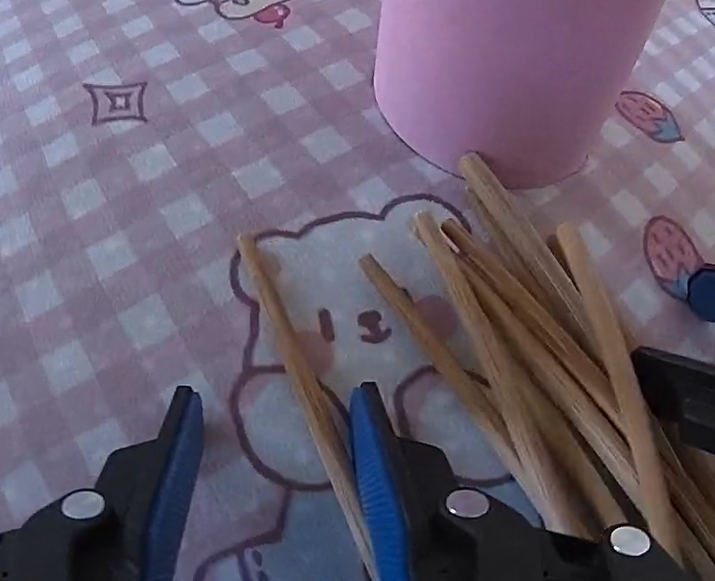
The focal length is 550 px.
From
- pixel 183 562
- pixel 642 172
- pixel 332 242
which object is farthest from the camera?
pixel 642 172

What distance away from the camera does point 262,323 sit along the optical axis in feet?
0.45

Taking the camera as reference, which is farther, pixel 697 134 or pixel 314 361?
pixel 697 134

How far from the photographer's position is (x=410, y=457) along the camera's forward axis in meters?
0.10

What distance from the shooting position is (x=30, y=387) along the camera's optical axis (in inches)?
4.78

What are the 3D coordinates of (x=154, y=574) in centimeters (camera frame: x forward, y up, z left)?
(6.8, -4.1, 2.8)

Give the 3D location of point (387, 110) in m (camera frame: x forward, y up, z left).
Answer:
(0.169, 0.057, -0.010)

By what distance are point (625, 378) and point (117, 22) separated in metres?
0.22

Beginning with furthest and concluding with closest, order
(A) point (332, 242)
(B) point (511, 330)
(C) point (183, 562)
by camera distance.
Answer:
(A) point (332, 242) → (B) point (511, 330) → (C) point (183, 562)

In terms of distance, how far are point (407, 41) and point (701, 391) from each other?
0.12m

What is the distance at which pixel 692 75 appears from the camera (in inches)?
8.23

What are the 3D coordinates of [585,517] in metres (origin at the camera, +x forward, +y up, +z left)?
(0.116, -0.053, -0.056)

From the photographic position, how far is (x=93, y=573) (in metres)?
0.06

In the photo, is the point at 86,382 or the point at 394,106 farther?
the point at 394,106

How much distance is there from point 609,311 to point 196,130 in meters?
0.13

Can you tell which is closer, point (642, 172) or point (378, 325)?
point (378, 325)

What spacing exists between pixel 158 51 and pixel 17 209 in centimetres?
8.1

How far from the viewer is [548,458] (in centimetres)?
11.9

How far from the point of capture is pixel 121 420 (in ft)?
0.40

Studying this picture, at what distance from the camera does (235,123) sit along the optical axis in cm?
16.7

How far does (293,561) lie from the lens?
0.364 ft

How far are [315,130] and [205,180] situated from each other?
0.126 ft

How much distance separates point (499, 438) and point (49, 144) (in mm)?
162
